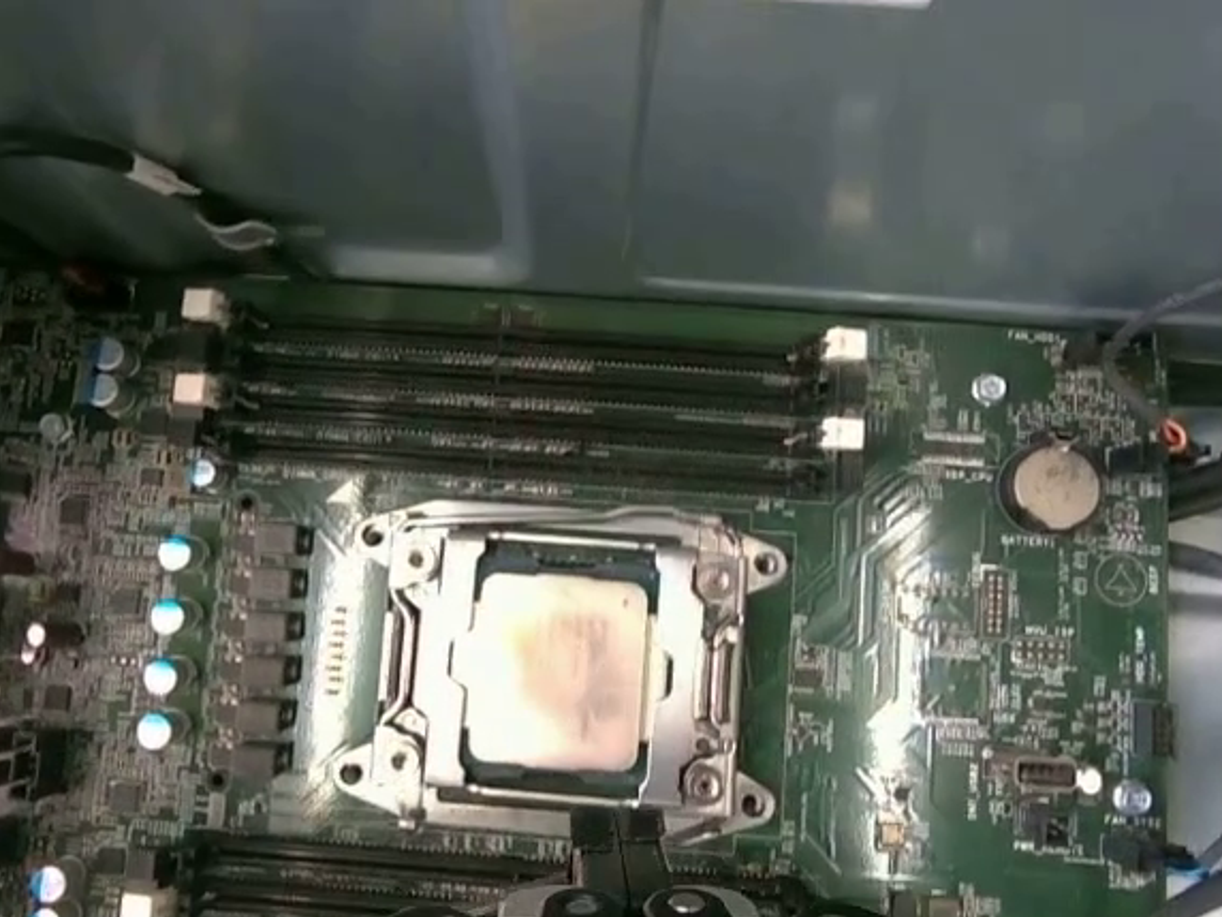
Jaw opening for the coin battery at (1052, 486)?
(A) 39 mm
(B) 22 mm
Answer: B
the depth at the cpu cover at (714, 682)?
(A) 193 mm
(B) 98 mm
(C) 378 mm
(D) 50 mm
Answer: A
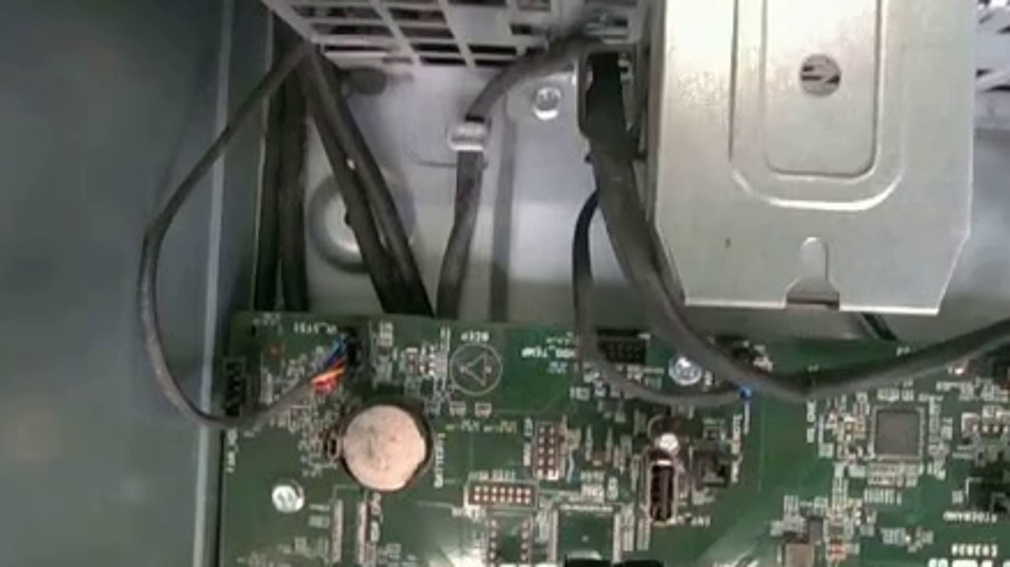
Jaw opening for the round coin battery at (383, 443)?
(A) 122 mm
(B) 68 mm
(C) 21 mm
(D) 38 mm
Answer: C
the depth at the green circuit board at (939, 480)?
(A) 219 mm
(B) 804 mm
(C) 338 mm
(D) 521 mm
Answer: A
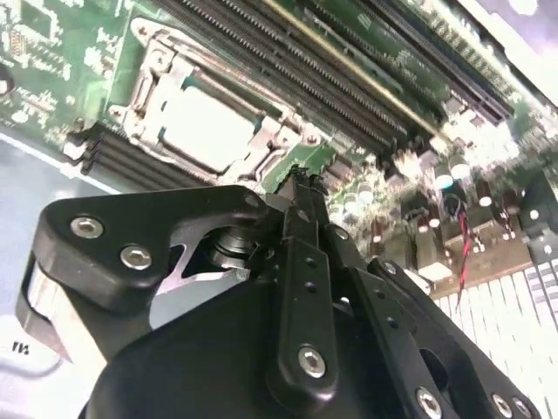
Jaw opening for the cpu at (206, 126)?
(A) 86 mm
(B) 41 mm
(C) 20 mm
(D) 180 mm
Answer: B
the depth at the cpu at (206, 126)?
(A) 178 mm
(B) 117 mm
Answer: A
